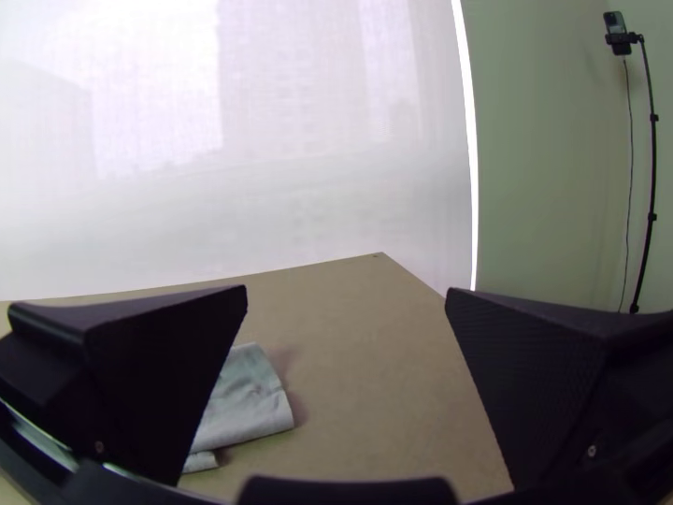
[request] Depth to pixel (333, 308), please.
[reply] It's 420 mm away.
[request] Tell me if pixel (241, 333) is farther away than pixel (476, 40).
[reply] nope
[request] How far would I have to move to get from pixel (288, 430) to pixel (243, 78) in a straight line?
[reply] My estimate is 538 mm.
